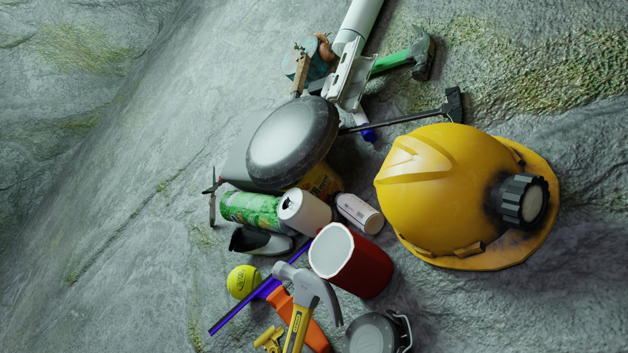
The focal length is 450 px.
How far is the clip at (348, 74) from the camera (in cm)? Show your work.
Opposite edges: (362, 38), (337, 105)
Physical span ≈ 14.1 cm
Span in pixels = √((362 - 337)² + (105 - 38)²) = 72 px
Depth = focal length × physical span / span in pixels = 450 × 14.1 / 72 = 88.1 cm
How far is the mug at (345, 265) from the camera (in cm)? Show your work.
Opposite edges: (313, 239), (387, 284)
Physical span ≈ 13.1 cm
Span in pixels = √((387 - 313)² + (284 - 239)²) = 87 px
Depth = focal length × physical span / span in pixels = 450 × 13.1 / 87 = 67.8 cm
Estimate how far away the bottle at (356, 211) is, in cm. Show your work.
Opposite edges: (335, 196), (382, 229)
Physical span ≈ 9.6 cm
Span in pixels = √((382 - 335)² + (229 - 196)²) = 57 px
Depth = focal length × physical span / span in pixels = 450 × 9.6 / 57 = 75.8 cm
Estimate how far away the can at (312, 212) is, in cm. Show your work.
Opposite edges: (287, 190), (338, 221)
Physical span ≈ 10.0 cm
Span in pixels = √((338 - 287)² + (221 - 190)²) = 60 px
Depth = focal length × physical span / span in pixels = 450 × 10.0 / 60 = 75.0 cm
